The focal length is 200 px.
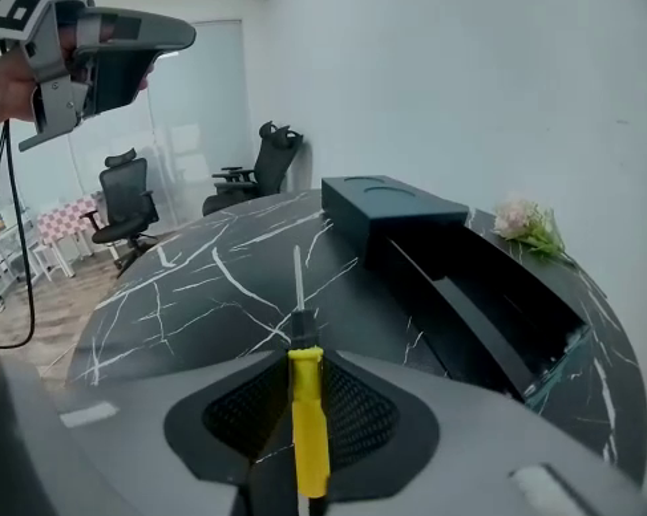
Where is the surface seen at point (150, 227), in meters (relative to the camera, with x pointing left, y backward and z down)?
(1.995, -1.863, -0.353)

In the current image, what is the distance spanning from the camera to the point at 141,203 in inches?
49.43

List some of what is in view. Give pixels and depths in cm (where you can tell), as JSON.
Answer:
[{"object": "screwdriver", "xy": [308, 418]}, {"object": "tray", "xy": [485, 299], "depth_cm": 19.6}]

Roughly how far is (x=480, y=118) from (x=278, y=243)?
1.874ft

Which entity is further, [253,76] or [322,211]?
[253,76]

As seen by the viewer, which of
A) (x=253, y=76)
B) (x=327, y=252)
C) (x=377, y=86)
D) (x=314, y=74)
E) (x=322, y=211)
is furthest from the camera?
(x=253, y=76)

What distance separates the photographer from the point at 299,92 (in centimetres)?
114.2

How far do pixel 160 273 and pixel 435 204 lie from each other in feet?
1.300

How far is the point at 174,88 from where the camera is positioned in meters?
1.329

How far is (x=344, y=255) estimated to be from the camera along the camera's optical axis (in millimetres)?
274

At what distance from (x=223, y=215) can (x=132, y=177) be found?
72.38 inches

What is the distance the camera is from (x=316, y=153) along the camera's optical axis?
122.0 centimetres

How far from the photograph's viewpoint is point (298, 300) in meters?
0.201

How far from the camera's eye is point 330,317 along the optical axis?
183 mm

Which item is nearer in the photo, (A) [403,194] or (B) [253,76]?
(A) [403,194]

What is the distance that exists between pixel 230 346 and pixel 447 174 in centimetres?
66.3

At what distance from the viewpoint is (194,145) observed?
172.0 cm

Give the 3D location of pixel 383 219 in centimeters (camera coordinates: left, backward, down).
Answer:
(-6.7, -21.7, -4.3)
